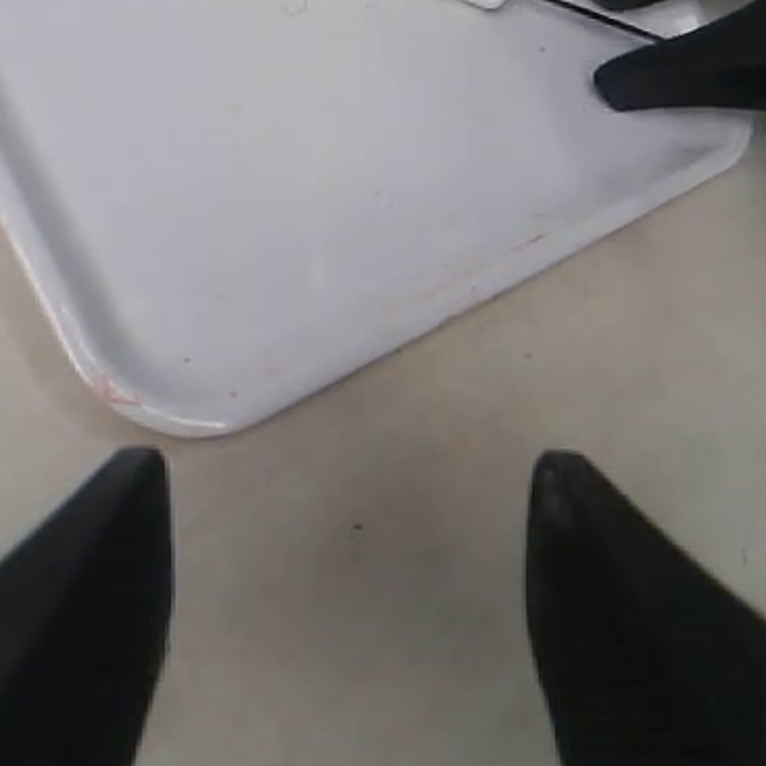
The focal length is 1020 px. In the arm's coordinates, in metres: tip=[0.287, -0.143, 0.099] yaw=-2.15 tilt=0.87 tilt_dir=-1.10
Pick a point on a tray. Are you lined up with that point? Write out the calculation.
Tray: at (259, 159)
Going straight down, the gripper lands at: (75, 572)
Gap right in the image ≈ 0.037 m
Gap up in the image ≈ 0.101 m
Image right, in the arm's axes = (cos(yaw), sin(yaw)) = (cos(-2.15), sin(-2.15)) = (-0.547, -0.837)
Image up, in the arm's axes = (-sin(yaw), cos(yaw)) = (0.837, -0.547)
Move = gap right × image right + gap up × image up = 0.037 × (-0.547, -0.837) + 0.101 × (0.837, -0.547) = (0.064, -0.086) m
New position = tip + move = (0.287, -0.143) + (0.064, -0.086) = (0.351, -0.229) m
Length of the move = √(0.064² + (-0.086)²) = 0.107 m
Lined up (within 0.02 m)? 0.107 ≥ 0.02, so no
